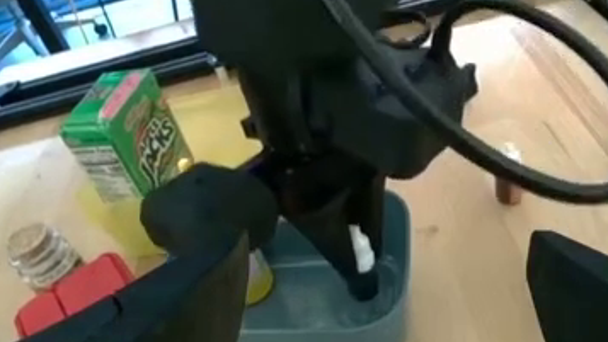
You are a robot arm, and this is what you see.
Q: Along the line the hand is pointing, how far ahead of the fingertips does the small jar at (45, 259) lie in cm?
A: 25.2
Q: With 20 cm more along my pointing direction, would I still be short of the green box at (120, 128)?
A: Yes.
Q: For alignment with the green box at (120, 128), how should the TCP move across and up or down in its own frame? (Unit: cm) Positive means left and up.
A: 16.0, -5.6
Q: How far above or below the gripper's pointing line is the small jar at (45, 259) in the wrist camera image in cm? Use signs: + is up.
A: -15.1
